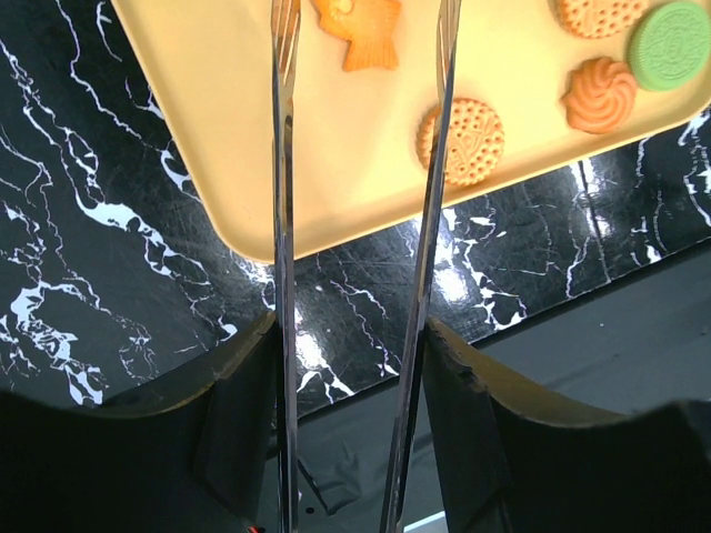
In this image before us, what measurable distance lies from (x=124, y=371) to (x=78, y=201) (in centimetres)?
11.2

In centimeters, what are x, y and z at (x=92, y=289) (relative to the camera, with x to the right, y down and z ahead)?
(-16.2, 1.2, 26.4)

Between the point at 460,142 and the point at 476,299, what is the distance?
0.341 feet

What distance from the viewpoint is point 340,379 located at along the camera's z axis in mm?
297

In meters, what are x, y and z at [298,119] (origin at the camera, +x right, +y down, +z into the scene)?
(-0.033, -0.085, 0.242)

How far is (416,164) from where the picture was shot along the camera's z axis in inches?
10.01

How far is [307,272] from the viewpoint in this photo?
27.2 centimetres

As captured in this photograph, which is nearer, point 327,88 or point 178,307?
point 327,88

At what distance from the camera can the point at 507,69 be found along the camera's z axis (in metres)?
0.242

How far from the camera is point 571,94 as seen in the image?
0.243 meters

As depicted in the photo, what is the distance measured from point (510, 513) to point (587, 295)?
26.0 centimetres

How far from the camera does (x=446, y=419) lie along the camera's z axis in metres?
0.110

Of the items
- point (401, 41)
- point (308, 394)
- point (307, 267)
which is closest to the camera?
point (401, 41)

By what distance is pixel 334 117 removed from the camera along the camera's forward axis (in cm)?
24.3

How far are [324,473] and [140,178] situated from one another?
0.237m

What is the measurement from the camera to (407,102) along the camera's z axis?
0.799 ft

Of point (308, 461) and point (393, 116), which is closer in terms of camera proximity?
point (393, 116)
